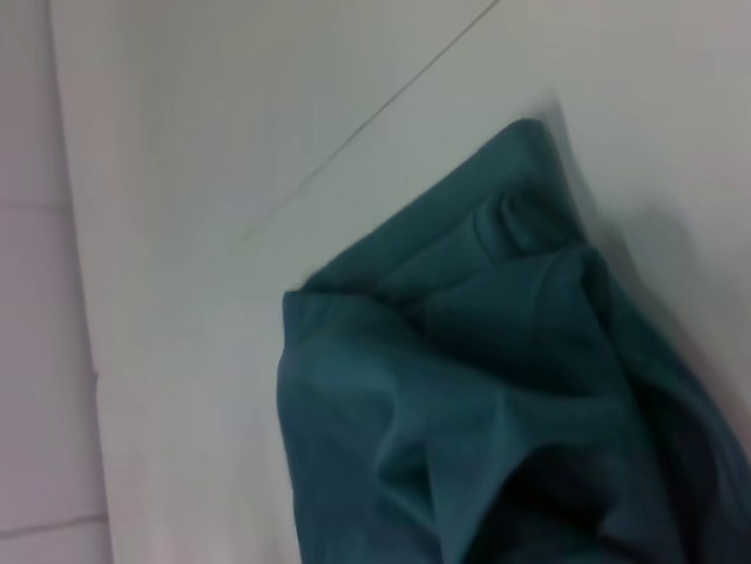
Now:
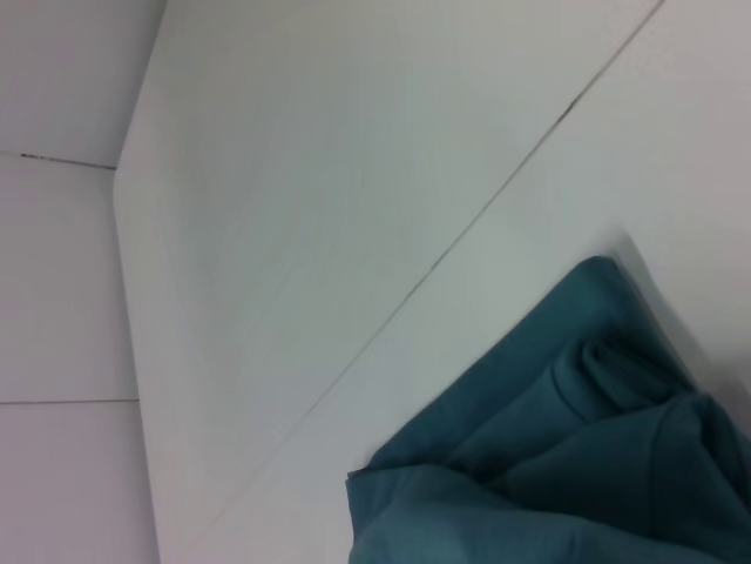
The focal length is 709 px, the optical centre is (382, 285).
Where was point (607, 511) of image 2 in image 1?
[499, 333]
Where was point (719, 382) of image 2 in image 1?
[607, 238]
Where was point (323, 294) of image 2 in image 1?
[271, 124]
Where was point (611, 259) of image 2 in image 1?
[540, 122]
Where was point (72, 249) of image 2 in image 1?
[5, 44]
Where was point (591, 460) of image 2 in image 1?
[494, 292]
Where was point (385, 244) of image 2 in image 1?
[336, 82]
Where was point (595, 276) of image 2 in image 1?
[523, 137]
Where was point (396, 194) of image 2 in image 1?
[351, 32]
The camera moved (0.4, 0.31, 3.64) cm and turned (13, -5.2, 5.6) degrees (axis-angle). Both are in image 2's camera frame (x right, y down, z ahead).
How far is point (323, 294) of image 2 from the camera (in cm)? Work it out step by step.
Same point in image 1: (271, 124)
Lens distortion: small
With the camera's turn undone = (271, 124) rotated by (-13, 5.2, -5.6) degrees = (331, 296)
Disparity in x = 331 - 323 = 8 px, too small to triangulate
Estimated depth: about 50.7 cm
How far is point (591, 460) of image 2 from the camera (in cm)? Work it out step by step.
Same point in image 1: (494, 292)
Lens distortion: small
With the camera's turn undone = (494, 292) rotated by (-13, 5.2, -5.6) degrees = (574, 443)
Disparity in x = 574 - 591 = -17 px
Pixels from centre = 574 - 382 = 192 px
Depth = (focal length * move right - pixels from centre * move ahead) / disparity = (709 * 0.4 - 192 * 3.64) / (-17) = (283.6 - 698.88) / (-17) = -415.28 / (-17) = 24.4 cm
